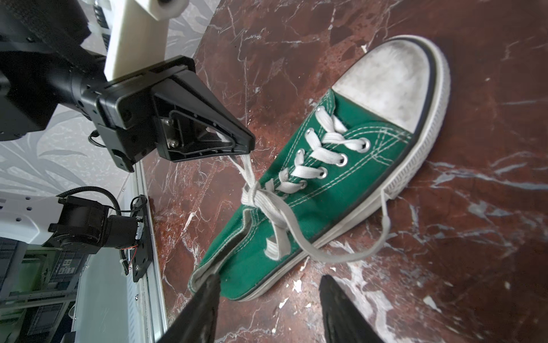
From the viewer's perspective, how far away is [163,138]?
16.3 centimetres

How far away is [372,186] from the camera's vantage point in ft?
0.432

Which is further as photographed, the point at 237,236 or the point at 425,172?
the point at 237,236

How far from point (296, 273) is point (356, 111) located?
0.140 m

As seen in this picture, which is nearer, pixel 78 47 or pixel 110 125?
pixel 110 125

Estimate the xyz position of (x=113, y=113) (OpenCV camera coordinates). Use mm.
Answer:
(-100, -37, 126)

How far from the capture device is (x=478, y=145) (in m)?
0.121

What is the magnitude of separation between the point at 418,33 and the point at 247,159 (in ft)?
0.575

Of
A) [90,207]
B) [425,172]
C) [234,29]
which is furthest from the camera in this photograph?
[234,29]

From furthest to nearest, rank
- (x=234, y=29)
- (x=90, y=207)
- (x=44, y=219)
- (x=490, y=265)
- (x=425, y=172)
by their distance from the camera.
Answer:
(x=234, y=29), (x=90, y=207), (x=44, y=219), (x=425, y=172), (x=490, y=265)

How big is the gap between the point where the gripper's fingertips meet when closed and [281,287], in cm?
10.6

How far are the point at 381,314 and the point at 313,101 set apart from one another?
189mm

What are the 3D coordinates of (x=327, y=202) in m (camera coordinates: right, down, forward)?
(0.046, 0.021, 0.147)

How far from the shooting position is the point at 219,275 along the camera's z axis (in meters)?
0.182

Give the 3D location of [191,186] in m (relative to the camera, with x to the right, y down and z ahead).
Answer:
(-0.139, 0.024, 0.355)

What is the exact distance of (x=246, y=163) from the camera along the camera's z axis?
0.164m

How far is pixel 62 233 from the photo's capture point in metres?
0.319

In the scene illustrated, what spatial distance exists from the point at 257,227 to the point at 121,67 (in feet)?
0.516

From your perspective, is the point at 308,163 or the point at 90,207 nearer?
the point at 308,163

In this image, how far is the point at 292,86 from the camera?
0.248 meters

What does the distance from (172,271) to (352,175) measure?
0.326 m

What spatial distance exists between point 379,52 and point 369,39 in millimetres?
74

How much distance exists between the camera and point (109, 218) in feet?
1.330

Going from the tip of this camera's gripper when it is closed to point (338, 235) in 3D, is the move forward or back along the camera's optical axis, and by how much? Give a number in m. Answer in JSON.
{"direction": "forward", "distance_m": 0.057}

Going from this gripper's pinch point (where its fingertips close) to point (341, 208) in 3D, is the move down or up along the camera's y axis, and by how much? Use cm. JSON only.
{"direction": "up", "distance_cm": 2.6}

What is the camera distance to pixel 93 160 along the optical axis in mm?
608

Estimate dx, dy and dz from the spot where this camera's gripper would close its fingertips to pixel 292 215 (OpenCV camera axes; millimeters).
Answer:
(18, -24, 38)
